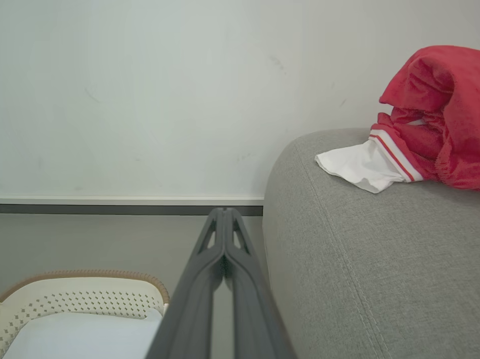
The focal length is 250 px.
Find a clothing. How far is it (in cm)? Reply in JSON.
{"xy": [455, 116], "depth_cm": 24.8}
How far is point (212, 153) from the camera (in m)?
0.655
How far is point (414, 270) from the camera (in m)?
0.212
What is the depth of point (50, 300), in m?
0.461
